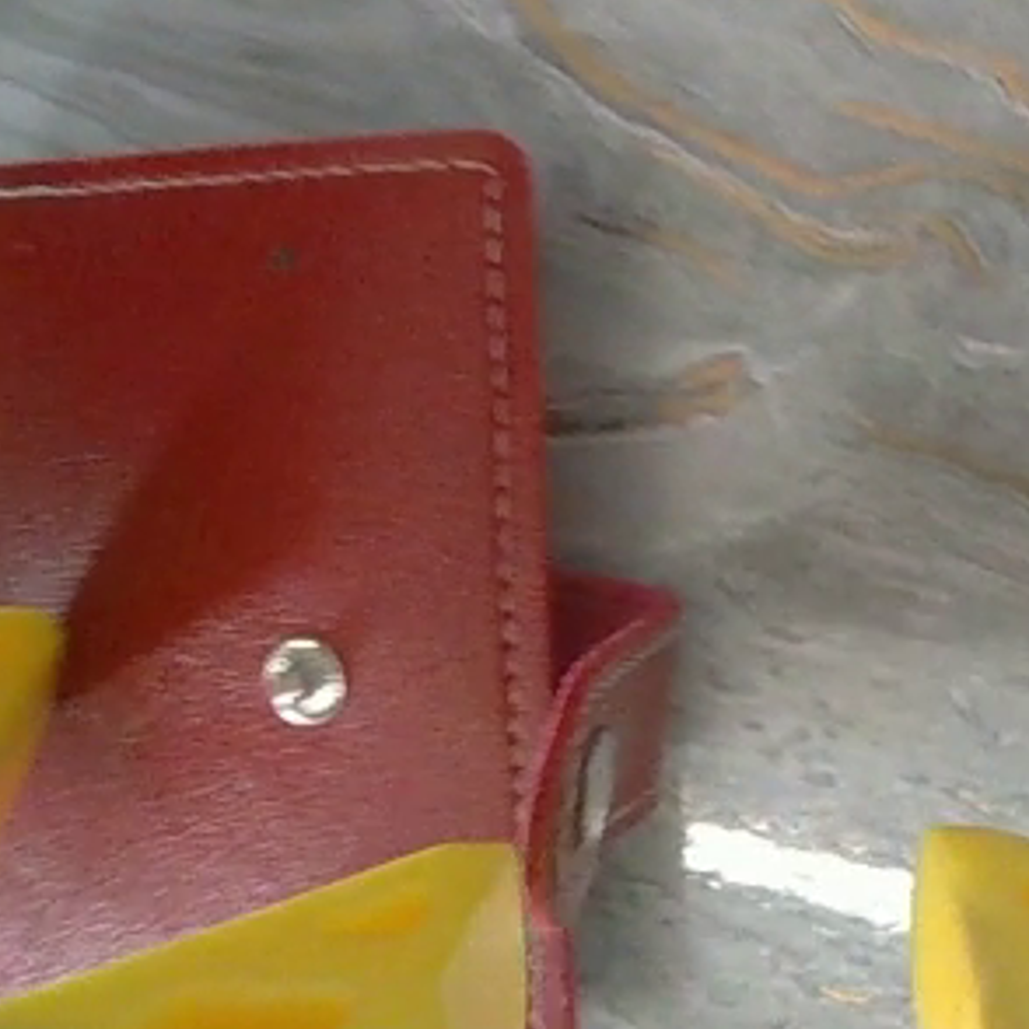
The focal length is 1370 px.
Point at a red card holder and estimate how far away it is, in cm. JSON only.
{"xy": [236, 397], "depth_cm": 13.5}
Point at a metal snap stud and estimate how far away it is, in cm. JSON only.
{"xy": [306, 687], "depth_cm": 13.4}
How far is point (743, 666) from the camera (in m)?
0.144
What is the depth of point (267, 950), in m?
0.075
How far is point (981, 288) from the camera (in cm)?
13.4
